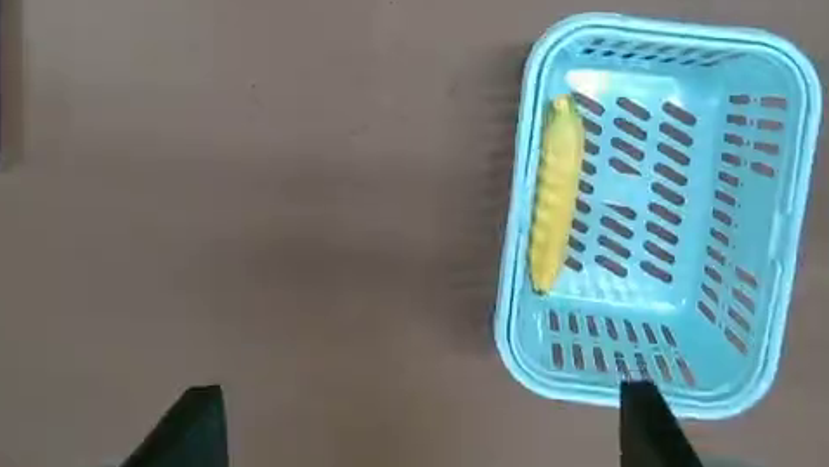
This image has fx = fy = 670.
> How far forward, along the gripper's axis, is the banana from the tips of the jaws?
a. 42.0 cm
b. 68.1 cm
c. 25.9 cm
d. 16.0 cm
a.
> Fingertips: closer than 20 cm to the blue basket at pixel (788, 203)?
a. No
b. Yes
a.
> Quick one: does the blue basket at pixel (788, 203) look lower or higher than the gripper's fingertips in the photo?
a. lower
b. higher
b.
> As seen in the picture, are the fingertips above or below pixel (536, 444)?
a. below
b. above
b.
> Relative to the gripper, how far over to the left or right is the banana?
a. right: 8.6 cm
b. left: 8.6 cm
a.
